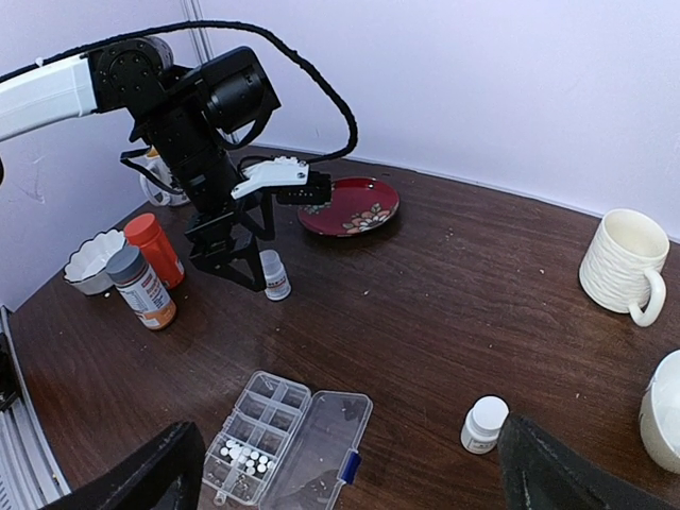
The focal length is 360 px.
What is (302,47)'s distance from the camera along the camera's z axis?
25.01 inches

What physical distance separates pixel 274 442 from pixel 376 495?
0.337 feet

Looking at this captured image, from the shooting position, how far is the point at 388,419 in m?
0.31

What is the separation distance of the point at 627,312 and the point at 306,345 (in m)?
0.38

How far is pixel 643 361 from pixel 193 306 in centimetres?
55.6

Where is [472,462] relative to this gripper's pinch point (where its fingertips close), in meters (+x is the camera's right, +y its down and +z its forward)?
(0.107, 0.126, 0.168)

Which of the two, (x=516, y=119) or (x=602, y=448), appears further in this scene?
(x=516, y=119)

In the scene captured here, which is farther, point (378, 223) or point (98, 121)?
point (98, 121)

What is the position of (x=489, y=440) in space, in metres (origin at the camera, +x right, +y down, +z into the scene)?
(0.112, 0.146, 0.239)

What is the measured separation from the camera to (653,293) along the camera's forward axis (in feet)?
0.89

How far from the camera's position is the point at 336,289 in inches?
17.45

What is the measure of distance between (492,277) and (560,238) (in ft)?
0.45

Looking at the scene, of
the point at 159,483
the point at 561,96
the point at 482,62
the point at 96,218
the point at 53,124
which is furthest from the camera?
the point at 96,218

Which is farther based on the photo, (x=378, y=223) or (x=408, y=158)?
(x=408, y=158)

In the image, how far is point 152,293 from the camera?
15.81 inches

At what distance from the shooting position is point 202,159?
11.97 inches

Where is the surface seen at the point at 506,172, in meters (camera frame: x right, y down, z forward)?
(0.272, -0.135, 0.559)

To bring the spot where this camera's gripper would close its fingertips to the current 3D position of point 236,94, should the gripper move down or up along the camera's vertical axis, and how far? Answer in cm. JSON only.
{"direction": "up", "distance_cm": 18.7}

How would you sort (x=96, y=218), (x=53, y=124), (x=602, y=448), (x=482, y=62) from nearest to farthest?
(x=602, y=448)
(x=482, y=62)
(x=53, y=124)
(x=96, y=218)

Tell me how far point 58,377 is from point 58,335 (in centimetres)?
9.6

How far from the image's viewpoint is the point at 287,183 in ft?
1.08

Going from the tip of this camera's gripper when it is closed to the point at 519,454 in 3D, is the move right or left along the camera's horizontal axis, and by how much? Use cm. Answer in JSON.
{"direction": "right", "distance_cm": 4.7}

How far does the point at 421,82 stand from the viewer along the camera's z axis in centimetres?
55.2

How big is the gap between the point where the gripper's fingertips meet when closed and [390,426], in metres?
0.24

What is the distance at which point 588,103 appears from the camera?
1.343 feet

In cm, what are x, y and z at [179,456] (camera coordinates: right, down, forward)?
(-4.6, 5.6, 8.1)

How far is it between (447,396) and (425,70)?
490 millimetres
